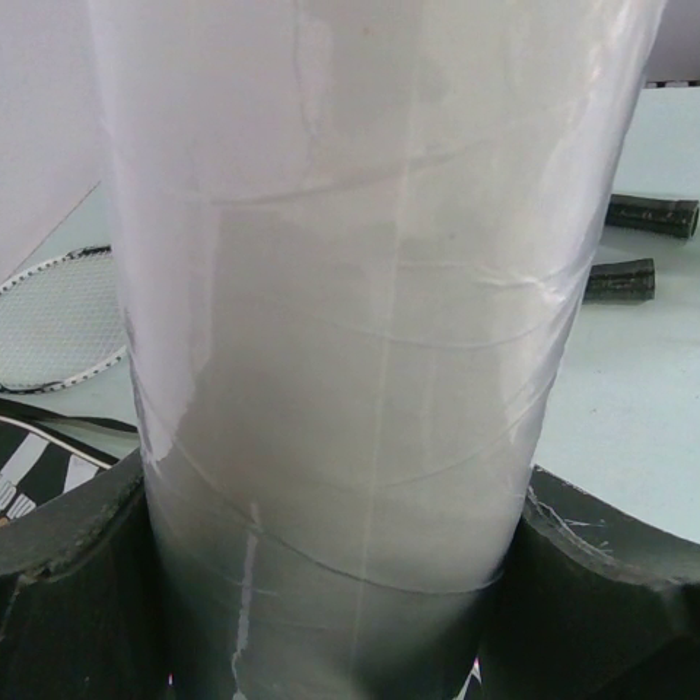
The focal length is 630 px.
Does the white tube at x=365, y=145 lie closer than 5 cm to the tips of the claw? Yes or no?
Answer: No.
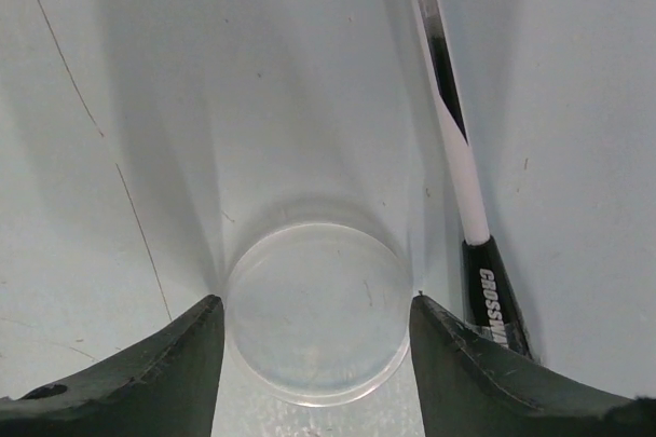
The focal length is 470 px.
Does the white tube lie closer than 3 cm to the tips of the claw? Yes or no?
Answer: No.
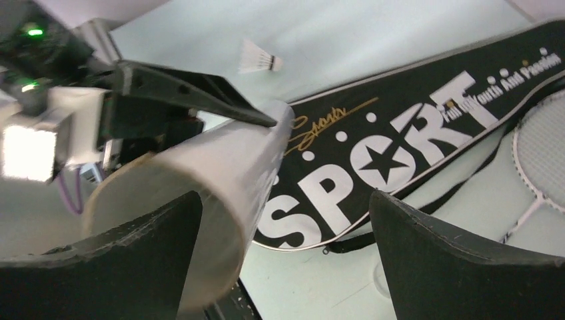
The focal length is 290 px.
Does the white shuttlecock at x=258, y=61 lie closer than 30 cm to the tips of the claw? Yes or no?
Answer: No.
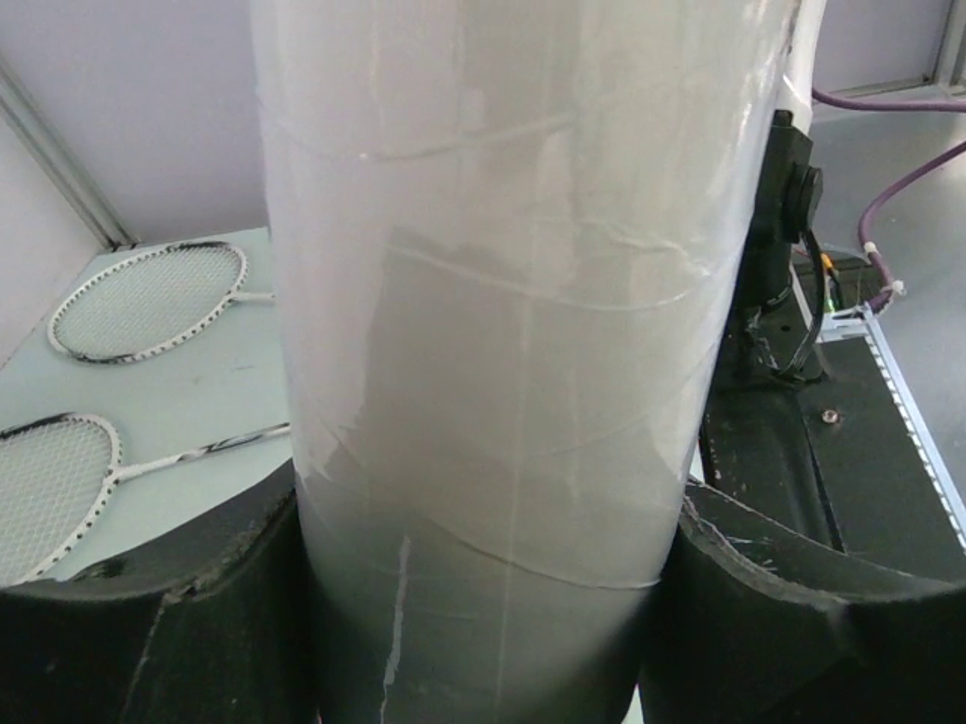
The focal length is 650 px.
Does the white tube at x=516, y=142 lie closer than 19 cm to the tips of the claw? Yes or no?
Answer: Yes.
